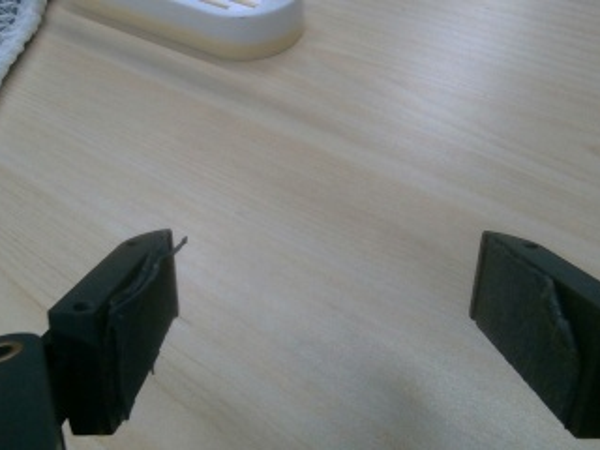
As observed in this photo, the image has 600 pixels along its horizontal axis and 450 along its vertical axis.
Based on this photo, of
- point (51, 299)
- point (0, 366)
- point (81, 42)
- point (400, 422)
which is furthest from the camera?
point (81, 42)

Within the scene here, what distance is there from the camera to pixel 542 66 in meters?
0.201

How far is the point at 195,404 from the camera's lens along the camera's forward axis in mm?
125

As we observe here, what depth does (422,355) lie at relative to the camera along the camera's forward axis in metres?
0.130

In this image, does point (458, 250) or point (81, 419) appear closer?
point (81, 419)

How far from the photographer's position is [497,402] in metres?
0.122

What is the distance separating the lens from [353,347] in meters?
0.132

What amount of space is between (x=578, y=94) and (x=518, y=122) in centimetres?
3.5

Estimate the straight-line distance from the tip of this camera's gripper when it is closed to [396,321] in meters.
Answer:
0.044

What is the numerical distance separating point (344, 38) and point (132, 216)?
0.148m

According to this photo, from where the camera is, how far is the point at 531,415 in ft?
0.392

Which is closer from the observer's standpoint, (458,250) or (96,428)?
(96,428)

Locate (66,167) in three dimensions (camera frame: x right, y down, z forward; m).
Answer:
(-0.107, -0.026, 0.183)

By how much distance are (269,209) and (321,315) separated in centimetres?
4.9

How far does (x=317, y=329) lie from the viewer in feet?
0.447

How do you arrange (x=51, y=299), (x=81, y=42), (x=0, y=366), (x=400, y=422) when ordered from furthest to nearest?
1. (x=81, y=42)
2. (x=51, y=299)
3. (x=400, y=422)
4. (x=0, y=366)

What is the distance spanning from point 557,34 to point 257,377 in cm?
22.5

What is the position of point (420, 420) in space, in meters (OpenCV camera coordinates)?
(0.035, 0.057, 0.120)

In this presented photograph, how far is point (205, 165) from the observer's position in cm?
17.9

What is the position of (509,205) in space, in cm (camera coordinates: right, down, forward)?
(8.0, -0.8, 15.9)

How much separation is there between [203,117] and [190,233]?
6.6cm

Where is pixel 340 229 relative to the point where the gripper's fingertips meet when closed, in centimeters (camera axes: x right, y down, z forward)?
(1.0, -0.5, 4.4)

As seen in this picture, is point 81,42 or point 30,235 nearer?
point 30,235

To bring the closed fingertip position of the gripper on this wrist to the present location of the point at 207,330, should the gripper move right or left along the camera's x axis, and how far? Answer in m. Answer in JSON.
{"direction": "left", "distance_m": 0.037}

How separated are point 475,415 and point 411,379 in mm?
20

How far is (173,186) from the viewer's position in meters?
0.173

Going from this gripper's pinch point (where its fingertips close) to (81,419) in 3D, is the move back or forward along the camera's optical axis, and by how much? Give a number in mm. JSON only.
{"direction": "back", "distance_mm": 47}
